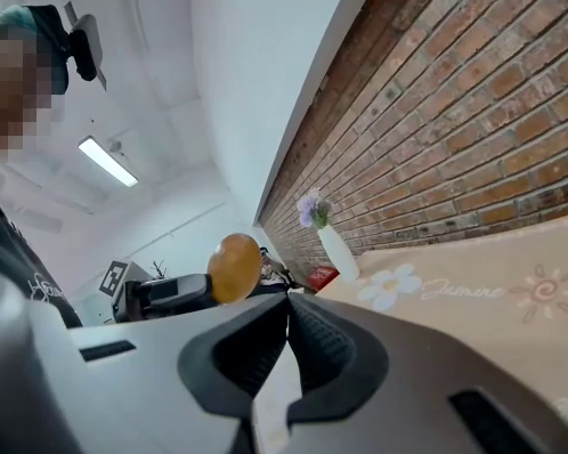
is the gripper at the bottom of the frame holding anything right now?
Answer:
No, nothing can be seen held between the dark jaws at the bottom of the frame.
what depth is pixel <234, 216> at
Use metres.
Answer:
3.39
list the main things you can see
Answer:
gripper jaws, flowers in a white vase, orange rounded object, patterned tablecloth, brick wall, ceiling light, part of a person
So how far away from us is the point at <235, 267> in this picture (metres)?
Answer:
0.19
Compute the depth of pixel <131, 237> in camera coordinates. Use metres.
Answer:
2.83
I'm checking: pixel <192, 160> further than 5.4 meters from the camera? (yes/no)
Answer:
no
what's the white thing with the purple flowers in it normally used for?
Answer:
holding flowers
